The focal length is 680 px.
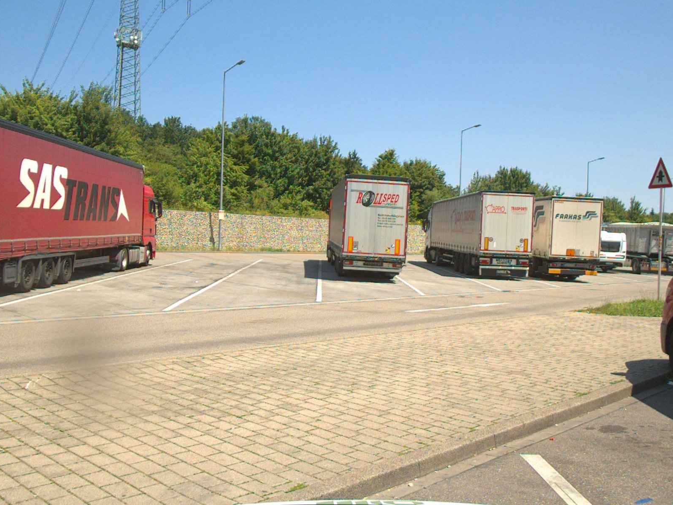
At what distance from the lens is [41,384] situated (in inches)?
255

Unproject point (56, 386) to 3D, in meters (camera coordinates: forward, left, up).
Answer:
(6.44, 2.65, -1.21)

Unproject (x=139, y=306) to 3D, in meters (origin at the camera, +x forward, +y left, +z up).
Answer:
(15.94, 4.63, -1.21)

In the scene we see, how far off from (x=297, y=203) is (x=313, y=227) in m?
3.19

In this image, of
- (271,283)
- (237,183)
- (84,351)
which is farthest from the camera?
(237,183)

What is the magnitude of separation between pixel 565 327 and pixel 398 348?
4400mm

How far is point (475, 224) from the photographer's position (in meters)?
33.0

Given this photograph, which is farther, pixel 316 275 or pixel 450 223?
pixel 450 223

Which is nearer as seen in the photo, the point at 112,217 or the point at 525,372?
the point at 525,372

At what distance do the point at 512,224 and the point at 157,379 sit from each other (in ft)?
89.6

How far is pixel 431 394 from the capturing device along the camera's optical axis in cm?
664

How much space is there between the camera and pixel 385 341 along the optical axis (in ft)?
32.3

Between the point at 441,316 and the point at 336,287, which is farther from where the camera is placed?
the point at 336,287

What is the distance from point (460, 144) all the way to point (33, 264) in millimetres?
56381

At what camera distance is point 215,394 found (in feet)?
20.8

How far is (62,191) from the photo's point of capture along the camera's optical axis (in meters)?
19.4

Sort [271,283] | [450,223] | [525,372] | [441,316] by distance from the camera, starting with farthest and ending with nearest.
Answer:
[450,223], [271,283], [441,316], [525,372]

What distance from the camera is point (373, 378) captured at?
23.7 ft

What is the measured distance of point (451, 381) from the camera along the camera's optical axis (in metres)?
7.23

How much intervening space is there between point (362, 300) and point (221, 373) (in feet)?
41.0

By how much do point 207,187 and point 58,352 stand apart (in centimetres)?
4242

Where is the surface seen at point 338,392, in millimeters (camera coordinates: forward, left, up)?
(6661, -19, -1304)

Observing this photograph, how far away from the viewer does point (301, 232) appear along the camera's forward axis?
54.5 metres
